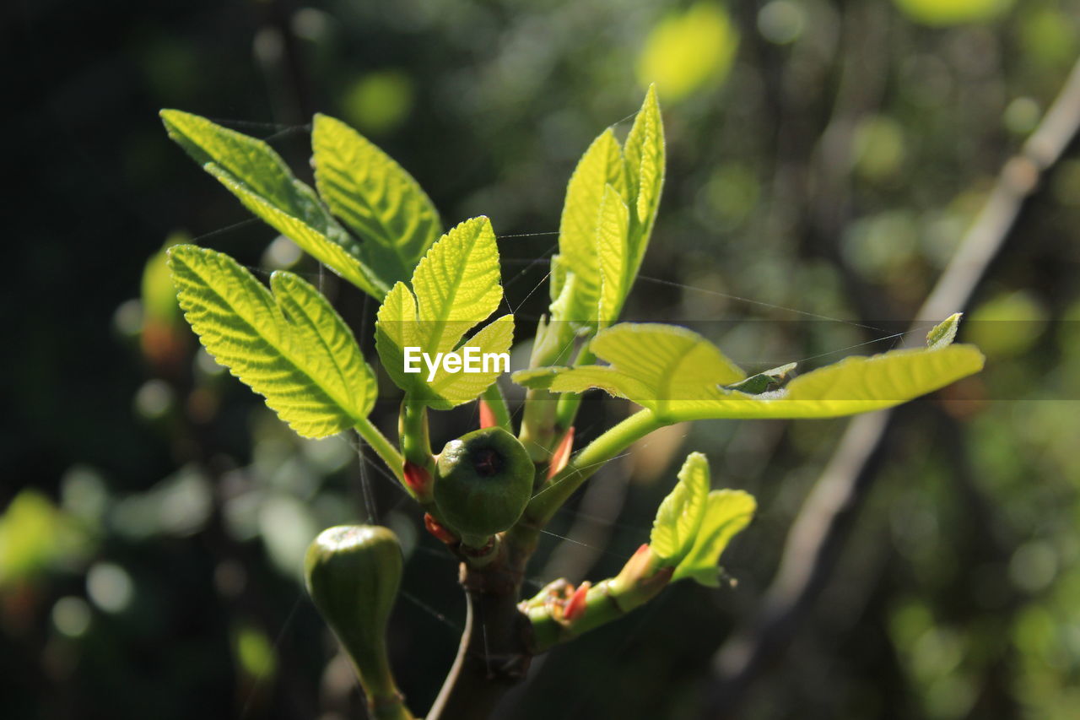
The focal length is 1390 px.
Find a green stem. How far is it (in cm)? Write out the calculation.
Location: (579, 474)
Edges: (508, 539), (648, 410)
Size in the image = √((648 - 508)² + (539 - 410)²) = 190 px
Actual size ≈ 3.1 cm
Depth = focal length · actual size / size in the image = 1390 · 3.1 / 190 = 22.7 cm
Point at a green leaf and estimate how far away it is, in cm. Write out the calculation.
Location: (699, 395)
Edges: (514, 376), (980, 369)
Size in the image = √((980 - 514)² + (376 - 369)²) = 466 px
Actual size ≈ 6.3 cm
Depth = focal length · actual size / size in the image = 1390 · 6.3 / 466 = 18.8 cm
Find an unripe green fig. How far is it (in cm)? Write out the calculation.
Location: (358, 597)
Edges: (344, 526), (381, 716)
Size in the image = √((381 - 344)² + (716 - 526)²) = 194 px
Actual size ≈ 3.3 cm
Depth = focal length · actual size / size in the image = 1390 · 3.3 / 194 = 23.6 cm
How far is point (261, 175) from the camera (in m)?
0.244
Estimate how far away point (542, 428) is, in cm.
24.8
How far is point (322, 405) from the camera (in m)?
0.229
